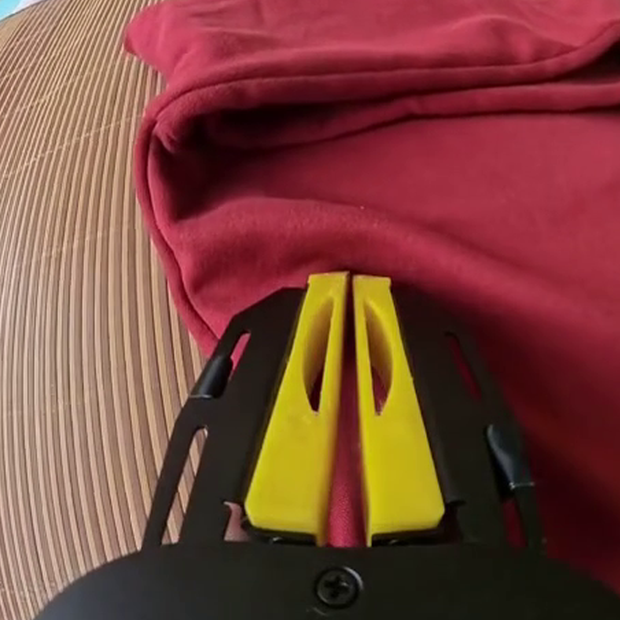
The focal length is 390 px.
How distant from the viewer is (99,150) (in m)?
0.250

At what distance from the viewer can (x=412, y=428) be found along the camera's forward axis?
77mm

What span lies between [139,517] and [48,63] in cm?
45.6

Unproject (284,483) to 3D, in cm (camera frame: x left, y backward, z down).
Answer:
(0.5, -7.0, 3.3)

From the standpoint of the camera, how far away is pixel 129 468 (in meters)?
0.165

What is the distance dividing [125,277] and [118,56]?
0.846ft

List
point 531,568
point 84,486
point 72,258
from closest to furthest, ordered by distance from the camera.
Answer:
1. point 531,568
2. point 84,486
3. point 72,258

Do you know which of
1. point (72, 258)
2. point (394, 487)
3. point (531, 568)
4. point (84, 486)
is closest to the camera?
point (531, 568)

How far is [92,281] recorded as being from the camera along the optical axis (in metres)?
0.207

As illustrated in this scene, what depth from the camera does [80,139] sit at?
0.259 metres

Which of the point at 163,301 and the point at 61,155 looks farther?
the point at 61,155

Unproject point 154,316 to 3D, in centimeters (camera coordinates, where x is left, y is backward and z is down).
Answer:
(8.0, -19.3, 0.4)

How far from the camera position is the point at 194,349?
0.180 m

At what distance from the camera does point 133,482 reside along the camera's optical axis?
16.2cm

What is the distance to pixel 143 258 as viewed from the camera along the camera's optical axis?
0.207 meters

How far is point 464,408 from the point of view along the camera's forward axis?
0.260ft

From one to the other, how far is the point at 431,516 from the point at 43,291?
24.1 cm

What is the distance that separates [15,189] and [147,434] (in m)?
0.232

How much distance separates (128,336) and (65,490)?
86mm

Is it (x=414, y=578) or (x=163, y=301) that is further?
(x=163, y=301)

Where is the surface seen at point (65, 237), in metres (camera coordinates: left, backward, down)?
(0.159, -0.222, -0.043)

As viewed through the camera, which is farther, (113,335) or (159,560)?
(113,335)

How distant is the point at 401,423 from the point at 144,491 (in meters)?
0.138
